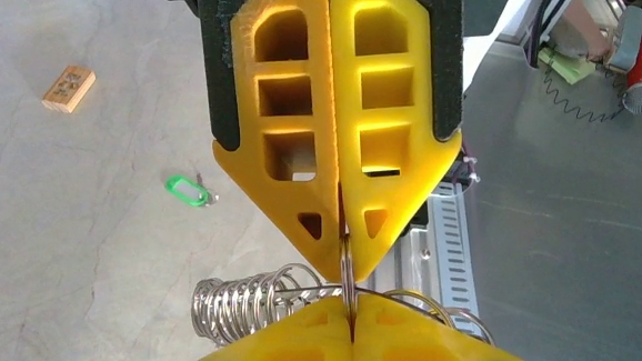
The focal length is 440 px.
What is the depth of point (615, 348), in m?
0.467
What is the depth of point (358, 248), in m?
0.088
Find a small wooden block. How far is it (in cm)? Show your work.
Pixel: (74, 81)
Endpoints: (53, 109), (84, 69)
Span in pixels = sqrt((84 - 53)^2 + (109 - 69)^2) = 51 px
Actual span ≈ 6.1 cm
Depth = focal length * actual span / span in pixels = 440 * 6.1 / 51 = 52.6 cm
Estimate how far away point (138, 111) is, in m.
0.517
